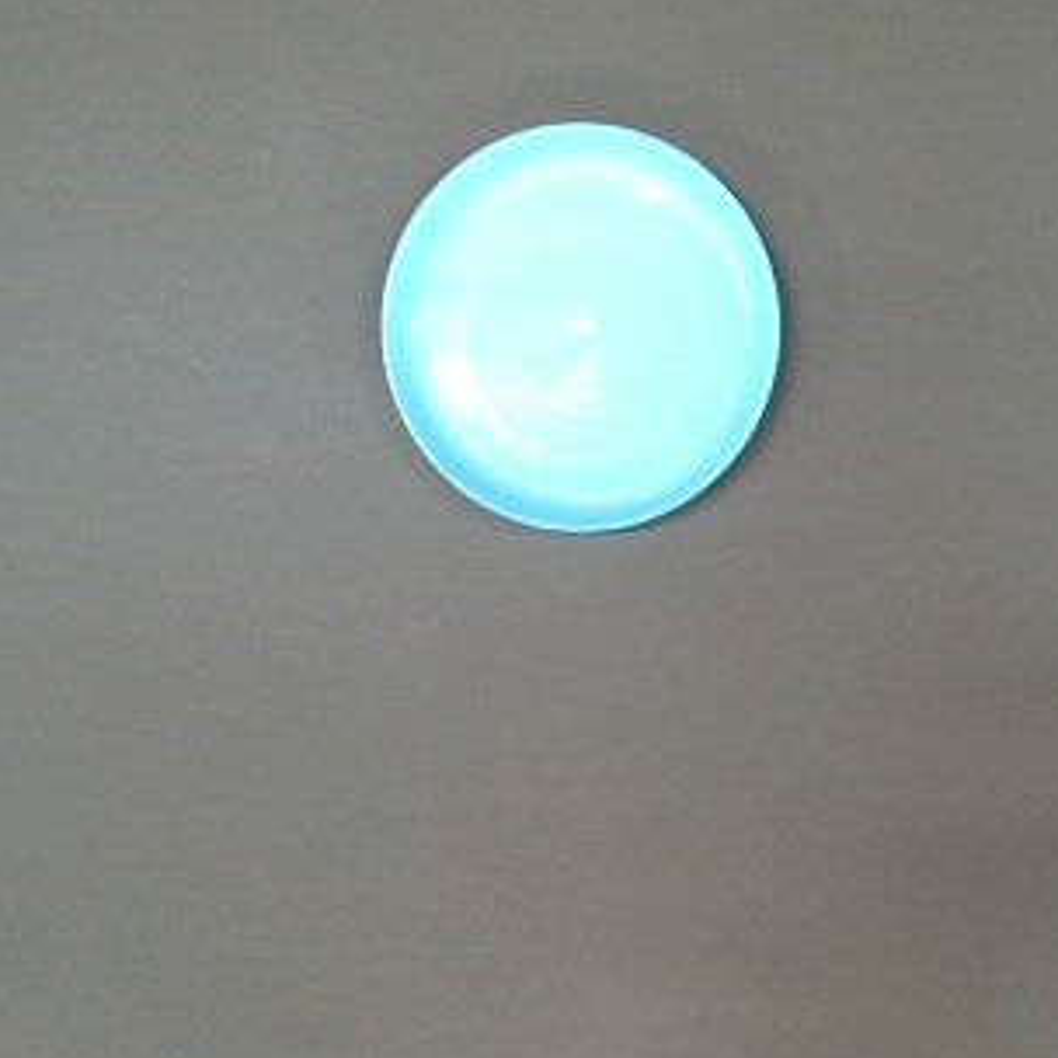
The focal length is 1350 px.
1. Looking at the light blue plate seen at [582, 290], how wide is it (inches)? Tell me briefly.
Approximately 7.2 in.
